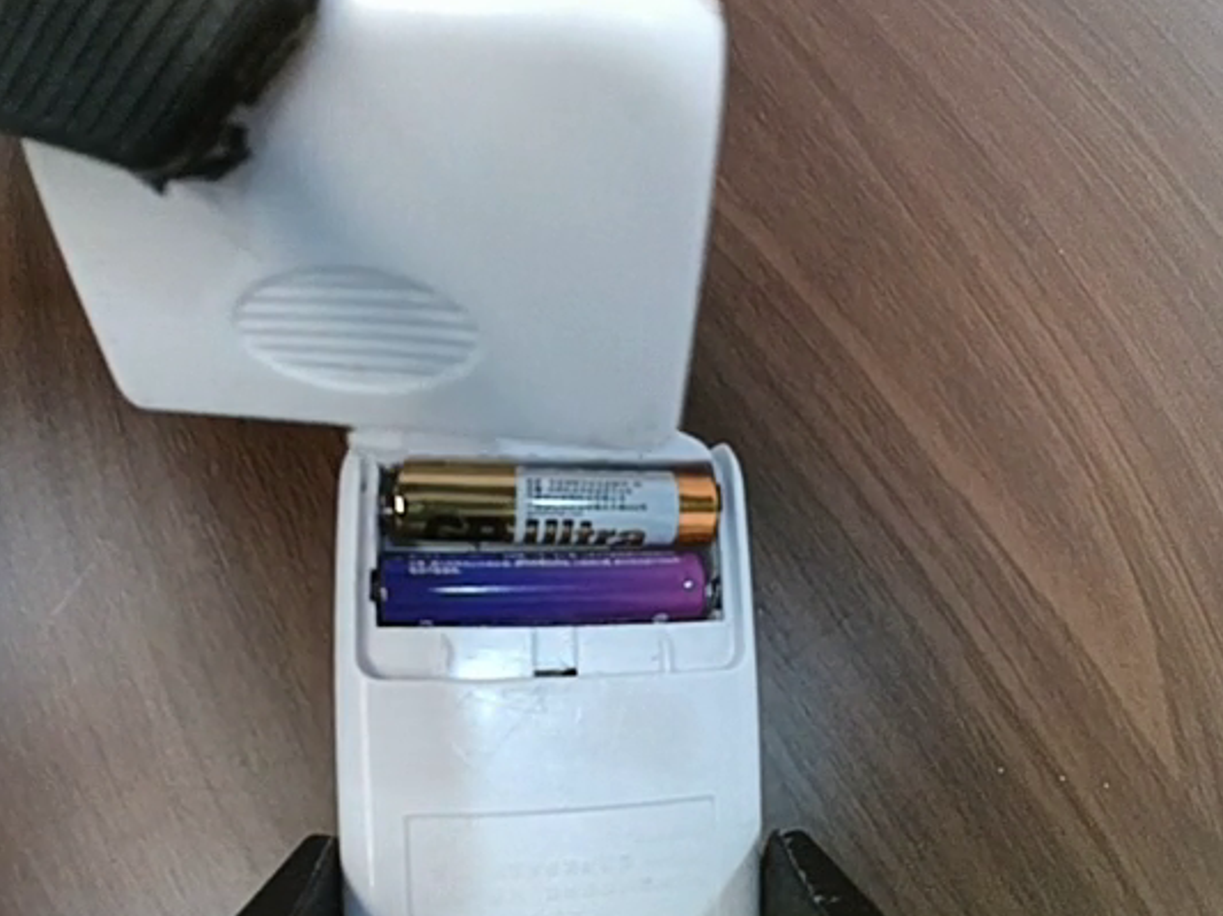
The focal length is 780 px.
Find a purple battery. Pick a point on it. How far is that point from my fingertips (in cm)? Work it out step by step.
Where the fingertips would meet: pixel (556, 880), depth ≈ 9.2 cm
Purple battery: pixel (427, 588), depth ≈ 9.4 cm
Ahead = object depth - fingertip depth = 9.4 - 9.2 = 0.2 cm
Right of the fingertips ≈ -1.6 cm
Down from the fingertips ≈ -3.9 cm
Total distance = √(ahead² + right² + down²) = √(0.2² + (-1.6)² + (-3.9)²) = 4.2 cm
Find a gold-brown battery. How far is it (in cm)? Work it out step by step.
Position in the image: (437, 501)
Opposite edges: (381, 500), (719, 509)
Size in pixels = √((719 - 381)² + (509 - 500)²) = 338 px
Physical size ≈ 4.4 cm
Distance from the camera = focal length · physical size / size in pixels = 780 · 4.4 / 338 = 10.2 cm
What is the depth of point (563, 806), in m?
0.086
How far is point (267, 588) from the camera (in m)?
0.114
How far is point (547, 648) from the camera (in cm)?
9.3
